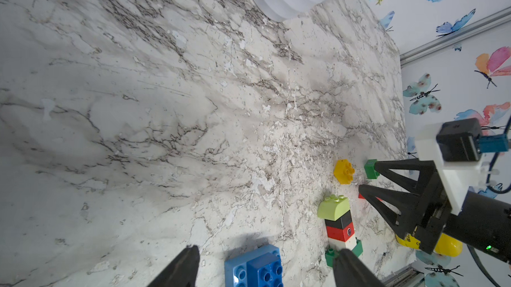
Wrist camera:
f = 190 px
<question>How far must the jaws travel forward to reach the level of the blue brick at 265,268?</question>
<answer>about 6 cm</answer>
